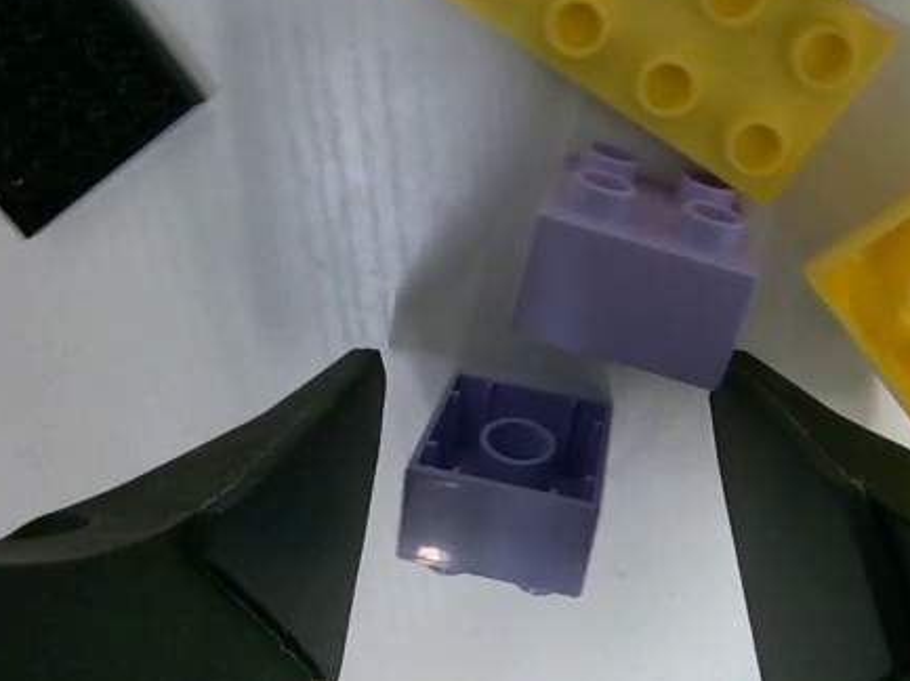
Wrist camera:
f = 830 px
**Question:** Suppose the flat black square leans over sideways onto the upside-down pale purple brick at (509, 484). Which side of the flat black square should be propped, left or right, camera's view?
(a) right (b) left
**Answer:** (a)

**Question:** For a grab at the centre of this view, which way would the grab be too far relative to the flat black square, right or left?
(a) right (b) left
**Answer:** (a)

**Question:** If you spun the picture half a turn, which of the upside-down pale purple brick at (509, 484) or the flat black square would sit lower in the frame?
(a) the flat black square (b) the upside-down pale purple brick
**Answer:** (a)

**Question:** Reading the photo row by row from the bottom, which of the upside-down pale purple brick at (509, 484) or the flat black square would you reach first?
(a) the flat black square (b) the upside-down pale purple brick
**Answer:** (b)

